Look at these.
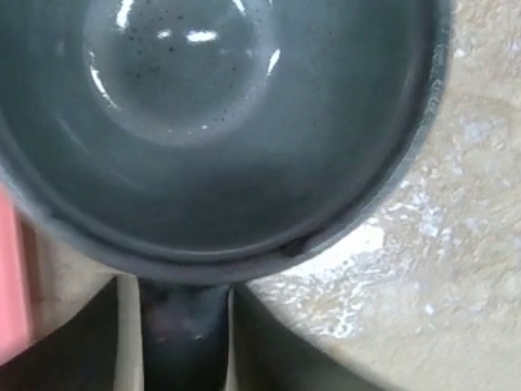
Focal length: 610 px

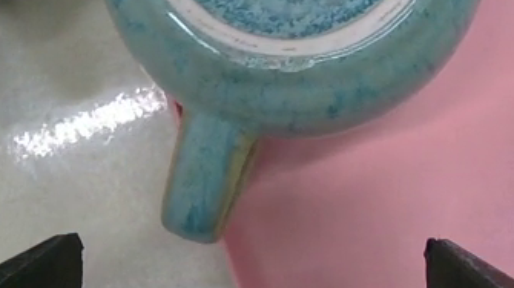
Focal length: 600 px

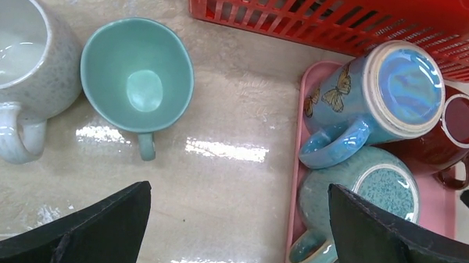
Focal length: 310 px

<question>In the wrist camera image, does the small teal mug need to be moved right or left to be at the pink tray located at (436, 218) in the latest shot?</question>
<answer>right</answer>
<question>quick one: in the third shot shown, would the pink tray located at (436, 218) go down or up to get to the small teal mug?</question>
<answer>up</answer>
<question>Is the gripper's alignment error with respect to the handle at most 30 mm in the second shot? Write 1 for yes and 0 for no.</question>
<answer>1</answer>
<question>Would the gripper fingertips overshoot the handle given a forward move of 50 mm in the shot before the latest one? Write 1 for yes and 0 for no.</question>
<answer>1</answer>
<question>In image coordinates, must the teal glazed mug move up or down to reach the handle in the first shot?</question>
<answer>down</answer>
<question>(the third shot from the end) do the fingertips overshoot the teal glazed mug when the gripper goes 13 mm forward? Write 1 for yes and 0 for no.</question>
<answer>0</answer>
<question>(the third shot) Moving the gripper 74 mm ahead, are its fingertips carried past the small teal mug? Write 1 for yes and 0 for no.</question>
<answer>0</answer>
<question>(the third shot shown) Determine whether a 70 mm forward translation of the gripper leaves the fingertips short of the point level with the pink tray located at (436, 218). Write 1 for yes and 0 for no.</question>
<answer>1</answer>
